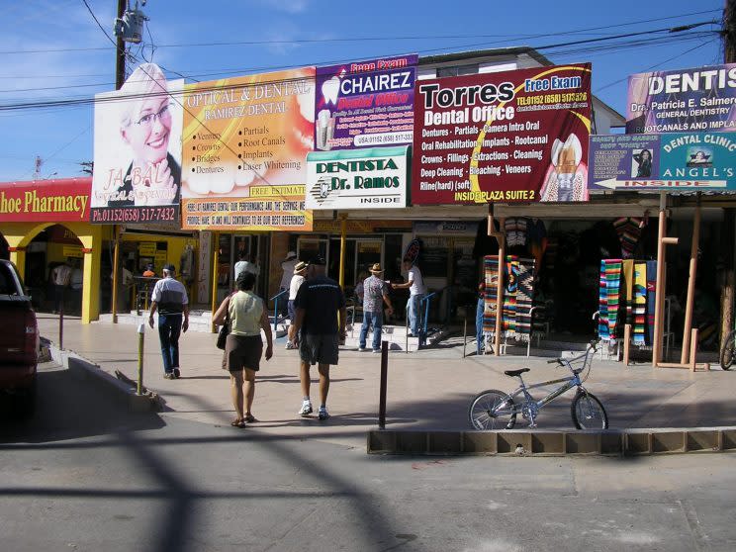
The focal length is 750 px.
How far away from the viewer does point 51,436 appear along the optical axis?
7.99 metres

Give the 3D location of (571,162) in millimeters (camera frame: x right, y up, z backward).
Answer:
(3476, 1937, -12758)

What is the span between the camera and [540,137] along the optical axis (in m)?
13.0

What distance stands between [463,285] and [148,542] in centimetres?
1372

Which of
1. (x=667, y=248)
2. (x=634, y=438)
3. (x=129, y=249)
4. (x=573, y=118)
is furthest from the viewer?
(x=129, y=249)

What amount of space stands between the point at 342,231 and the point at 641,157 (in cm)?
618

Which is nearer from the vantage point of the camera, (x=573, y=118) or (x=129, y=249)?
(x=573, y=118)

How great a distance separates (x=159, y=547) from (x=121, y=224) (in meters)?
16.3

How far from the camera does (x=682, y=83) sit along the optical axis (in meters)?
12.3

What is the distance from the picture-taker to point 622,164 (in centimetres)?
1219

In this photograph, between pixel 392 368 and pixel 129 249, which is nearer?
pixel 392 368

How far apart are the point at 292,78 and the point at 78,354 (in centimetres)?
716

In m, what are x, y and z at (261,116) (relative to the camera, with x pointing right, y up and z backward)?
(-2.36, 3.55, -16.56)

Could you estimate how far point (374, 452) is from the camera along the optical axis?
24.6ft

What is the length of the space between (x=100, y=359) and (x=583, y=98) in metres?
9.74

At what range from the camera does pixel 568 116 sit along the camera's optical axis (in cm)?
1280

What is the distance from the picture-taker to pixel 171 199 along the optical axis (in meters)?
18.4

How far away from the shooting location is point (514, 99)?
13.3m

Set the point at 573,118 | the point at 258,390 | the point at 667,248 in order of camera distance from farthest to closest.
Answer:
1. the point at 667,248
2. the point at 573,118
3. the point at 258,390

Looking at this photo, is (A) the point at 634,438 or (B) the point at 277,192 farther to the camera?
(B) the point at 277,192

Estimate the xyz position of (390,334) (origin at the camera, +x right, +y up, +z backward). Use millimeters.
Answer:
(466, -1233, -15633)

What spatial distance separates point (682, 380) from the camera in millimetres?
11305

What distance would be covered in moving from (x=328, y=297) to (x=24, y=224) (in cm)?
1756
